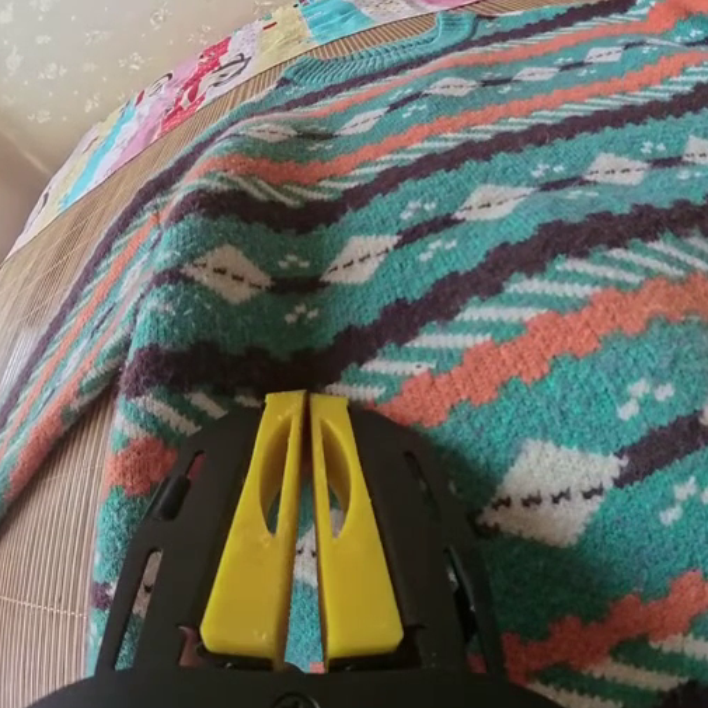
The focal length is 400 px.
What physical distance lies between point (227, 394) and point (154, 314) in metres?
0.056

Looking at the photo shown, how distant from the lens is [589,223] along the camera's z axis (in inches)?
6.71

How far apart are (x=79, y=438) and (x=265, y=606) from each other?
305 mm

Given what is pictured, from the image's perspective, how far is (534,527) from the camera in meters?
0.118

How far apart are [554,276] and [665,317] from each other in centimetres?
5.0

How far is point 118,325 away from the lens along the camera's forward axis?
26.7 cm

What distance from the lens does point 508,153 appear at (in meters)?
0.220

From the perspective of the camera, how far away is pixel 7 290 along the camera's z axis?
690 millimetres

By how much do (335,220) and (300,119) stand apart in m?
0.152

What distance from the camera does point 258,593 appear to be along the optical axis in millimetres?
63

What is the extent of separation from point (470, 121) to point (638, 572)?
0.277 m

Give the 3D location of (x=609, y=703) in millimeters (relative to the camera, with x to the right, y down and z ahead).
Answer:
(83, 101, 77)

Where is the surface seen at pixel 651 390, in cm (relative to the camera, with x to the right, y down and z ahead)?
(10.6, 1.0, 12.0)

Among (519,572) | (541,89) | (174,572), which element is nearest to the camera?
(174,572)

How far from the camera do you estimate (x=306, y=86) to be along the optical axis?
0.380 m

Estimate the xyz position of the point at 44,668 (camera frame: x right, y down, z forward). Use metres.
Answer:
(-0.232, 0.232, 0.177)

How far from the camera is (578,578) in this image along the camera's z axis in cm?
10.3

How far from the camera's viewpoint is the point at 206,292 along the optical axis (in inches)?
7.76

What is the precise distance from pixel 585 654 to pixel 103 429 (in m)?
0.325

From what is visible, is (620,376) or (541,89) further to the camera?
(541,89)

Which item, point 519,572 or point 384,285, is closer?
point 519,572

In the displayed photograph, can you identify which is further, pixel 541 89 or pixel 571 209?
pixel 541 89

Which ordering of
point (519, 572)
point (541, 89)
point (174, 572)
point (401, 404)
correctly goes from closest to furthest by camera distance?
point (174, 572)
point (519, 572)
point (401, 404)
point (541, 89)
